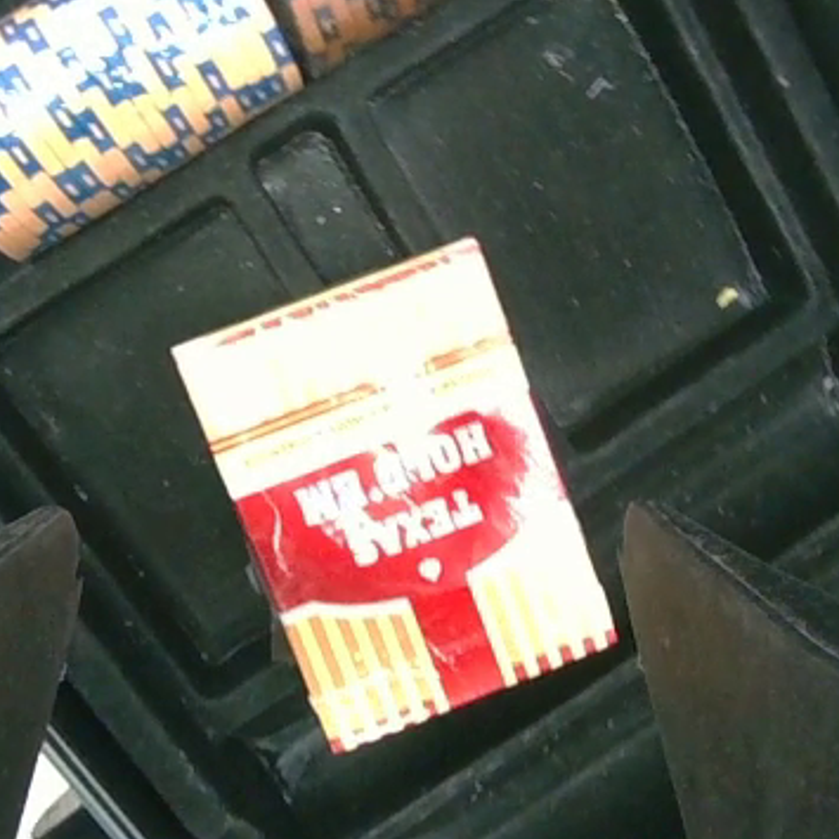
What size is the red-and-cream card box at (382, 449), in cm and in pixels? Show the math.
Actual size: about 9.0 cm
Endpoints: (324, 294), (476, 699)
Apparent size = sqrt((476 - 324)^2 + (699 - 294)^2) = 433 px
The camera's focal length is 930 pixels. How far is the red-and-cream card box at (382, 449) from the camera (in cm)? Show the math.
Depth = focal length * actual size / apparent size = 930 * 9.0 / 433 = 19.3 cm
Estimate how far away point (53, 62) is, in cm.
16.3
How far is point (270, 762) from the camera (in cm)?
23.2
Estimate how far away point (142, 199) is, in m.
0.188
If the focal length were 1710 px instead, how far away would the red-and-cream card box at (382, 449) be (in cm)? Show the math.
Depth = focal length * actual size / apparent size = 1710 * 9.0 / 433 = 35.5 cm
